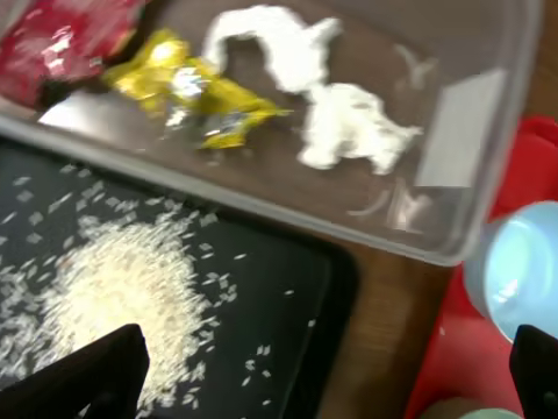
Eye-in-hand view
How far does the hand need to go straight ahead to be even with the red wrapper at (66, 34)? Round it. 17 cm
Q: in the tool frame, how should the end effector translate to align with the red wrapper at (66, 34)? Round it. left: 16 cm, up: 7 cm
